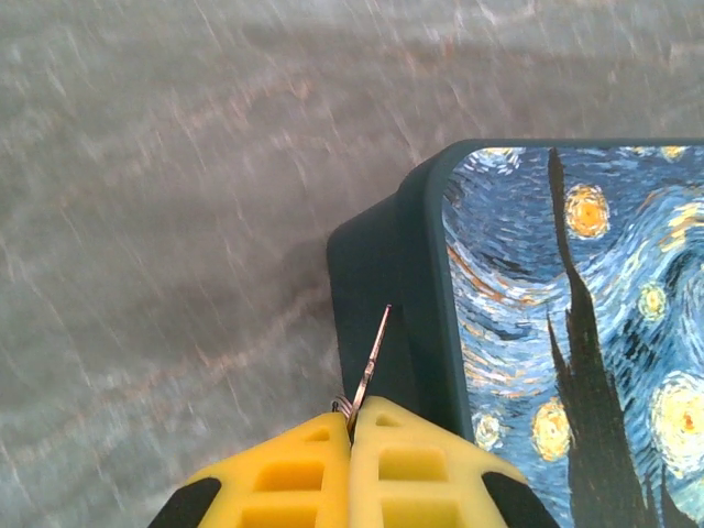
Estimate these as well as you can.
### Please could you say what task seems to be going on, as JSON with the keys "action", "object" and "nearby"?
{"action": "holding or moving", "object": "thin metal object", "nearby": "dark box with a painted top"}

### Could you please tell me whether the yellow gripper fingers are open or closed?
The yellow gripper fingers are closed together.

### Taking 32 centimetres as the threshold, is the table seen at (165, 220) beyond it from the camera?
No.

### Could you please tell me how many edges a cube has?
Twelve edges

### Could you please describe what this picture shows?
Yellow gripper fingers hold a thin metal object beside a dark box topped with a swirling blue and yellow night-sky painting, on a grey veined surface.

